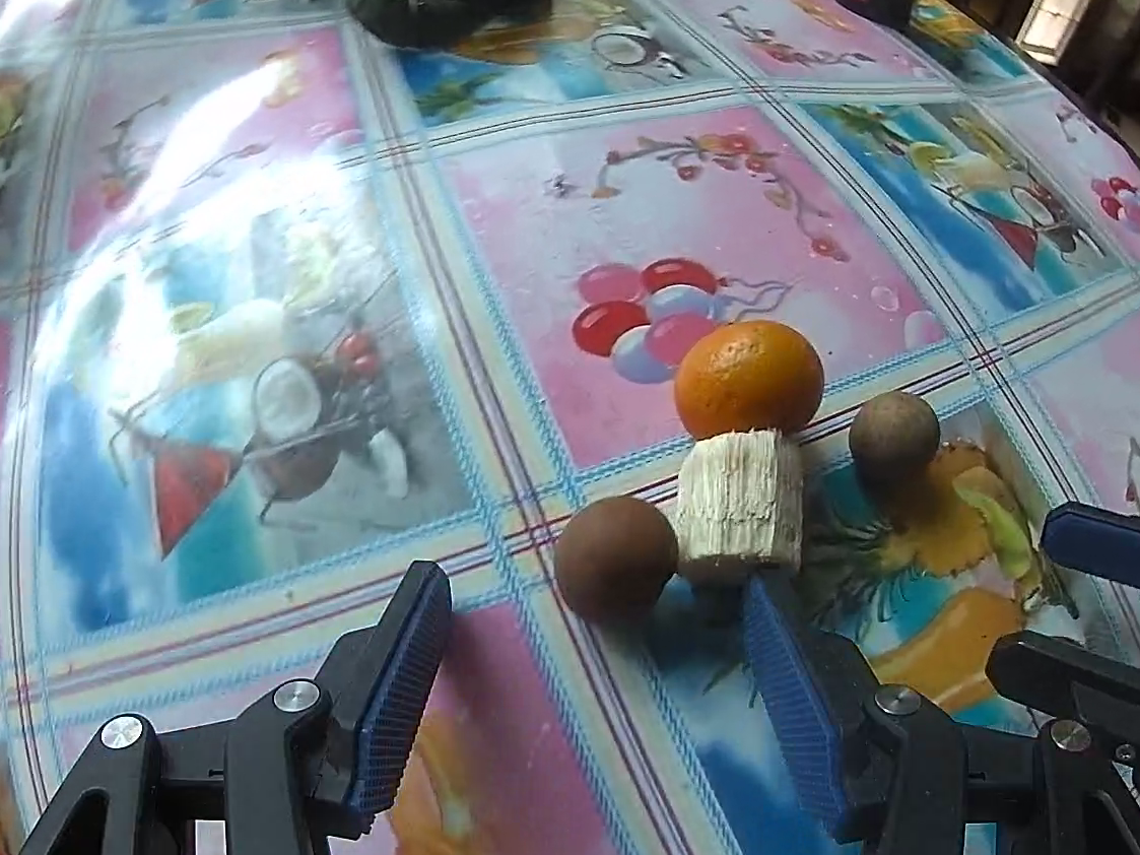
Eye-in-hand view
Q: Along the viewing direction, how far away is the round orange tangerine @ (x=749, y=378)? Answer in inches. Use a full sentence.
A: From the viewpoint of this photo, the round orange tangerine @ (x=749, y=378) is 5.0in away.
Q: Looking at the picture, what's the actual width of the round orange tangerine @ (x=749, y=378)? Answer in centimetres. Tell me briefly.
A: In reality, the round orange tangerine @ (x=749, y=378) is 3.3cm wide.
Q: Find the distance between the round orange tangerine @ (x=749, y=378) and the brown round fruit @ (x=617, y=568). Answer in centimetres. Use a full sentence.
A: The Euclidean distance from the round orange tangerine @ (x=749, y=378) to the brown round fruit @ (x=617, y=568) measures 4.7cm.
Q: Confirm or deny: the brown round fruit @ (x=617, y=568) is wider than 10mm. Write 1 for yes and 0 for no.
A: 1
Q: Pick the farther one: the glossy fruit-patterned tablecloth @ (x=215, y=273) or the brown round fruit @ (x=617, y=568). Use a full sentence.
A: When the glossy fruit-patterned tablecloth @ (x=215, y=273) and the brown round fruit @ (x=617, y=568) are compared by camera distance, the farther is the glossy fruit-patterned tablecloth.
